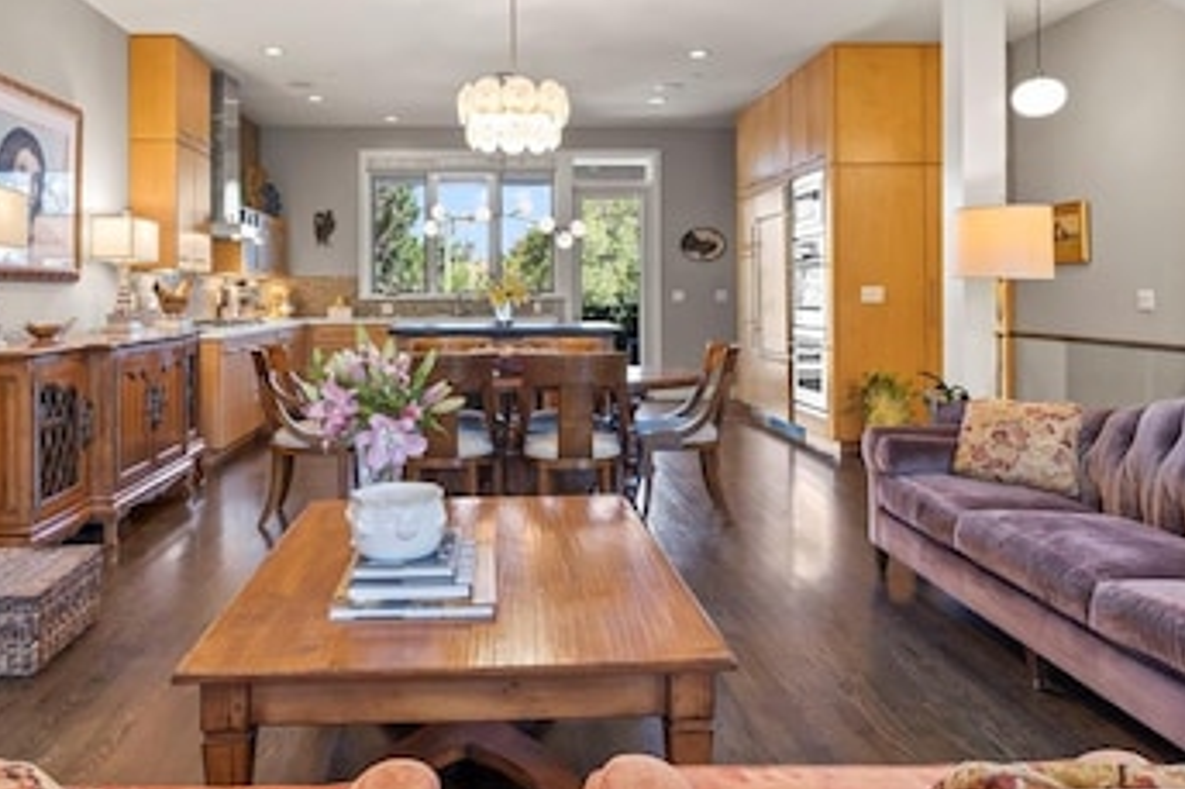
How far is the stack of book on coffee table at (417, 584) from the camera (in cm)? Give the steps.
Edges: (334, 595), (497, 593)
True size ≈ 36.1 cm
Apparent size = √((497 - 334)² + (595 - 593)²) = 163 px
Focal length ≈ 920 px
Depth = focal length · true size / apparent size = 920 · 36.1 / 163 = 203.8 cm
